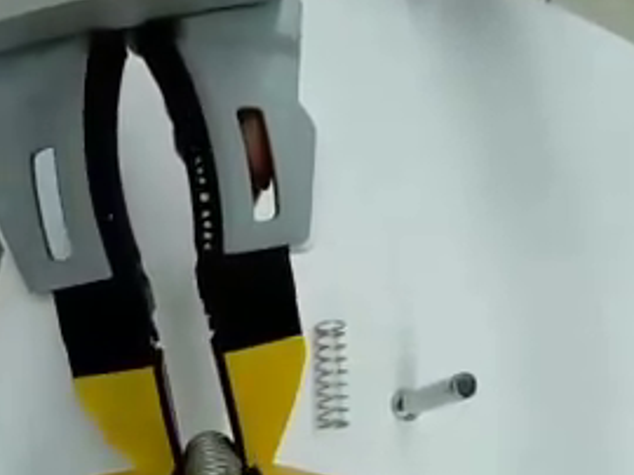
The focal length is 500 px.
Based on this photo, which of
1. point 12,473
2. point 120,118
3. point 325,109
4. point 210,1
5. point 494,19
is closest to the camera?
point 210,1

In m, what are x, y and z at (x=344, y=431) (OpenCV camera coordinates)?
(0.016, 0.091, 0.226)

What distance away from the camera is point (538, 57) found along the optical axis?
1.415 feet

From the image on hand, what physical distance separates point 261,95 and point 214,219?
3.1 cm

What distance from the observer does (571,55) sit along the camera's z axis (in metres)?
0.458

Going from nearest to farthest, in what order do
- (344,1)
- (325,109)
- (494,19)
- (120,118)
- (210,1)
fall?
(210,1)
(120,118)
(325,109)
(344,1)
(494,19)

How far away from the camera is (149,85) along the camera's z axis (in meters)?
0.292

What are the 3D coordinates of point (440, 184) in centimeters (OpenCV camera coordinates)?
(8.0, -3.4, 31.4)

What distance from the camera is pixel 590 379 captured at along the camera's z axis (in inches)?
11.07

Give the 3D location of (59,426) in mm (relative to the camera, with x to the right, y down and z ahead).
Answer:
(-112, 86, 190)

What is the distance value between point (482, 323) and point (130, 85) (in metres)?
0.257

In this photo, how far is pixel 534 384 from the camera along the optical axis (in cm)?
26.7

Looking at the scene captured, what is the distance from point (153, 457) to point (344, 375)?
138 mm

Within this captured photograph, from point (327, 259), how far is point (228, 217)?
0.507 feet

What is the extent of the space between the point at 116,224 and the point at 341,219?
0.183m

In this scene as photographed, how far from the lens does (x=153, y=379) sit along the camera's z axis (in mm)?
111

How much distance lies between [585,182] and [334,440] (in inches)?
11.42

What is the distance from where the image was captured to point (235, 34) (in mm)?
107

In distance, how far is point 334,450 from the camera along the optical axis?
0.221m

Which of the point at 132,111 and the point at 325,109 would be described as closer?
the point at 132,111

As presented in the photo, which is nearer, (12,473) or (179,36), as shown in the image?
(179,36)

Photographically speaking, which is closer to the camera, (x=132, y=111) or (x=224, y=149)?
(x=224, y=149)

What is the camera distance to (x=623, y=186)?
0.381 m
